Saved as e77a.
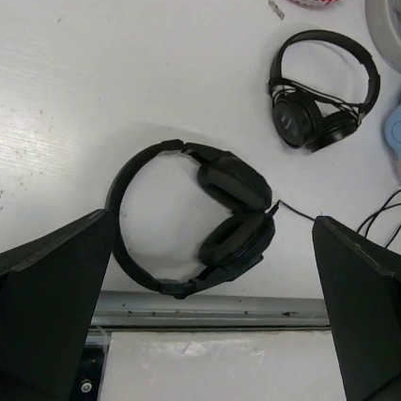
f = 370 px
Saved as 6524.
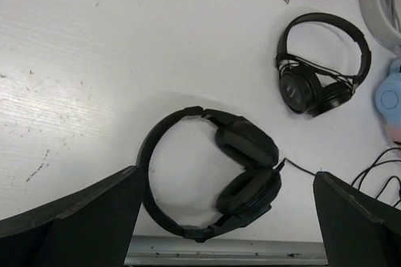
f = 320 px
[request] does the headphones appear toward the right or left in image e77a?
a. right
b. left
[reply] a
